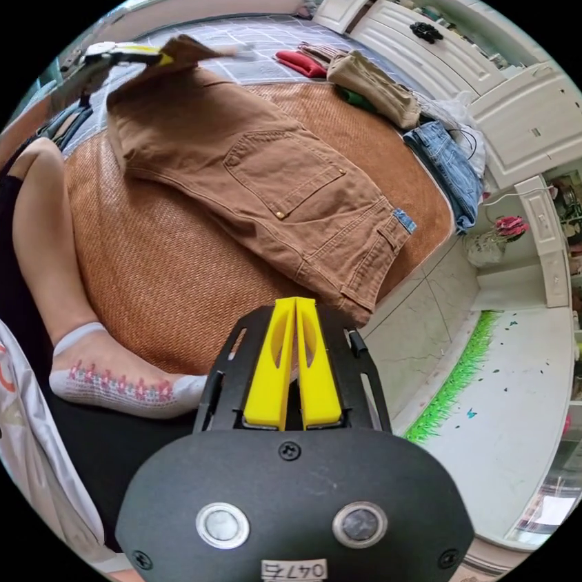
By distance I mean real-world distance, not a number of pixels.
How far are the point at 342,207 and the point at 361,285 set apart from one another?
179 mm

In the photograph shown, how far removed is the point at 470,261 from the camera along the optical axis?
1.553 meters

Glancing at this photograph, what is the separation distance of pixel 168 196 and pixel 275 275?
0.290m

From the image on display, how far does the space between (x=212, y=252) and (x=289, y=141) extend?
33.4 centimetres

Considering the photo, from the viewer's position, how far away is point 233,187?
37.0cm

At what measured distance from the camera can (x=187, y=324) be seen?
0.321 m

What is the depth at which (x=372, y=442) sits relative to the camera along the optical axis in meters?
0.043

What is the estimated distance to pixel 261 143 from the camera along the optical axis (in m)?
0.384

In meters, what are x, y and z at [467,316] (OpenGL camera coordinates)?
(1.769, -0.224, -1.431)

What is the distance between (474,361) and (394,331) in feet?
2.477

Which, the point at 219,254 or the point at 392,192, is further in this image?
the point at 392,192

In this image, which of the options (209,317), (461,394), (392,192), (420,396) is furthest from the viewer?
(420,396)

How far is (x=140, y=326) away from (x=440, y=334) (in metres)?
1.879

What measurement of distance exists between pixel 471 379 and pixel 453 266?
3.508ft

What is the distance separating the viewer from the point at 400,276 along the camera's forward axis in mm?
451

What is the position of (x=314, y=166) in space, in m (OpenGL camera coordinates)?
(0.051, 0.292, -0.403)

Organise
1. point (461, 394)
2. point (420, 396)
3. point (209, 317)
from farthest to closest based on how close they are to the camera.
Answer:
point (420, 396) → point (461, 394) → point (209, 317)

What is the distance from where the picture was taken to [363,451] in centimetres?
4.1

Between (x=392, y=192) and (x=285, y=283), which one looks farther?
(x=392, y=192)

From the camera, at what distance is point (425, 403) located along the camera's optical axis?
3.413 feet

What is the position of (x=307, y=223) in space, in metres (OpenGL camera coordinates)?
(0.033, 0.135, -0.378)

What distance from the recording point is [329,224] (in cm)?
38.6

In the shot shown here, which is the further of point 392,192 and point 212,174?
point 392,192
